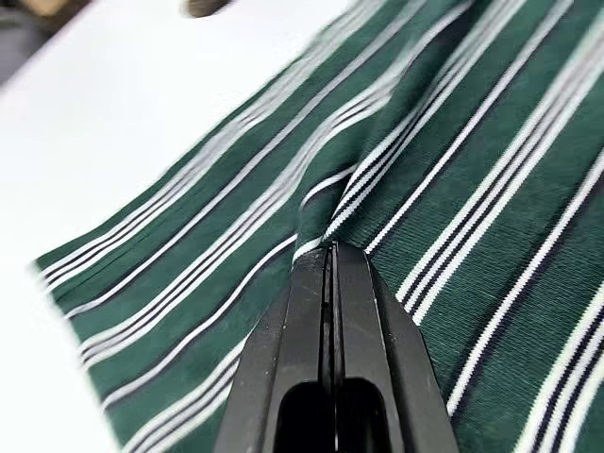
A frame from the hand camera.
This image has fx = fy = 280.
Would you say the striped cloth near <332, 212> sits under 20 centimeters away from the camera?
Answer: yep
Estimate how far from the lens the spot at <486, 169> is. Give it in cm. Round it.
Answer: About 10 centimeters from the camera.
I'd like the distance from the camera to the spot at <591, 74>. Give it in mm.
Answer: The depth is 105 millimeters.
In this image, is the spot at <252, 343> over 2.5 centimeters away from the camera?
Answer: yep
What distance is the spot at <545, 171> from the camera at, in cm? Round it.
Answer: Roughly 10 centimeters from the viewpoint.
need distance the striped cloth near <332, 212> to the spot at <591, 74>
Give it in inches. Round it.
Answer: The distance is about 4 inches.
